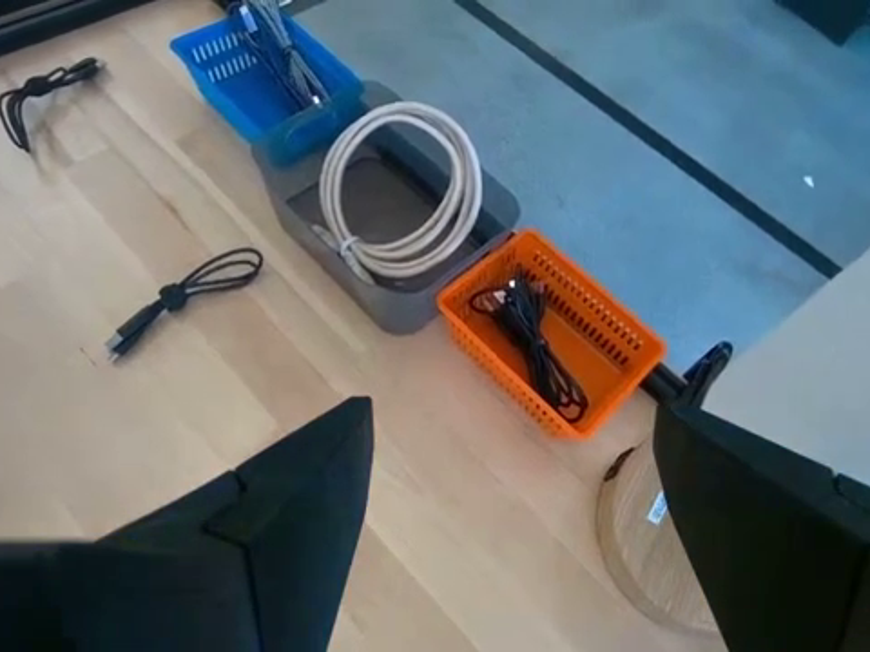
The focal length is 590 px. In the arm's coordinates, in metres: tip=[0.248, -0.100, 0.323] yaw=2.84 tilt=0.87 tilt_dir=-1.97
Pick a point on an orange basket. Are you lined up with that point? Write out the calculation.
Orange basket: pixel (553, 335)
Spot straight below the gripper: (423, 589)
Offset right in the picture: about 0.105 m
Offset up in the picture: about 0.201 m
Picture right, in the arm's axes = (cos(yaw), sin(yaw)) = (cos(2.84), sin(2.84)) = (-0.955, 0.297)
Picture up, in the arm's axes = (-sin(yaw), cos(yaw)) = (-0.297, -0.955)
Move = offset right * picture right + offset up * picture up = 0.105 * (-0.955, 0.297) + 0.201 * (-0.297, -0.955) = (-0.160, -0.161) m
Goal = tip + move = (0.248, -0.100) + (-0.160, -0.161) = (0.088, -0.261) m
Distance to move = sqrt((-0.160)^2 + (-0.161)^2) = 0.227 m
Lined up (within 0.02 m)? 0.227 >= 0.02, so no
